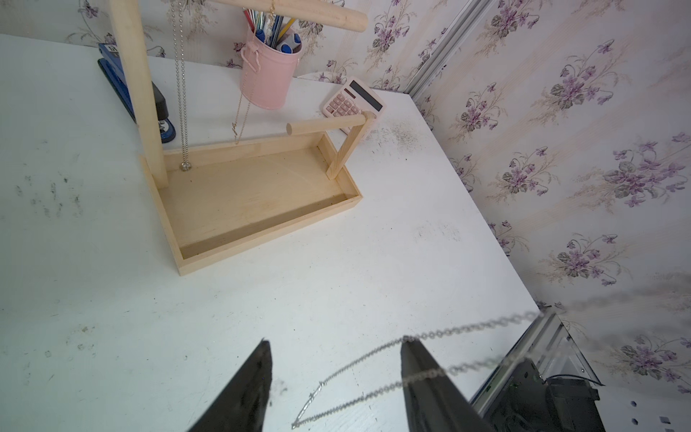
Estimate the left/right move needed to align the gripper with the jewelry display stand at pixel (252,199).
(1) left: 14.1 cm
(2) right: 14.1 cm
1
how much do we shift the wrist sideways to center the fingers on the short dowel at pixel (325,127)
(1) right: 2.1 cm
(2) left: 2.1 cm
2
How far does the short dowel at pixel (325,127) lie from the point of view of this shot?
(1) 22.7 cm
(2) 32.4 cm
2
What distance separates the jewelry display stand at pixel (252,199) from the camera?
(1) 38.5 cm
(2) 72.5 cm
1
From the wrist camera's point of view, how high or low is the short dowel at pixel (325,127) relative to the gripper's aim?
(1) up: 3.7 cm
(2) down: 3.7 cm
1
